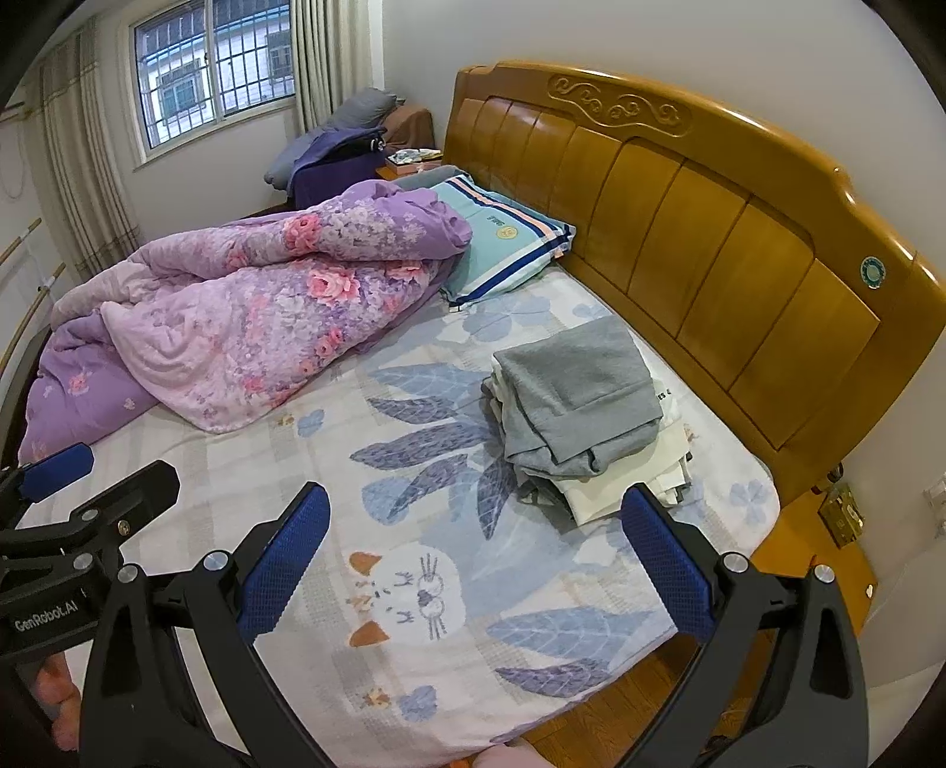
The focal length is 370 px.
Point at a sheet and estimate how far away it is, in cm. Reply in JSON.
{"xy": [504, 611], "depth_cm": 46.9}
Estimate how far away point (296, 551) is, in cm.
8.9
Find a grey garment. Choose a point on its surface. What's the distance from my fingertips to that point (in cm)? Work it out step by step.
Where the fingertips would meet: at (476, 486), depth ≈ 12.9 cm
Grey garment: at (583, 409), depth ≈ 54.5 cm
Ahead = object depth − fingertip depth = 54.5 − 12.9 = 41.6 cm
Right of the fingertips ≈ 16.8 cm
Down from the fingertips ≈ -0.1 cm
Straight-line distance = √(ahead² + right² + down²) = √(41.6² + 16.8² + (-0.1)²) = 44.9 cm
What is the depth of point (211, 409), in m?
0.645
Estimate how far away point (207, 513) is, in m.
0.532
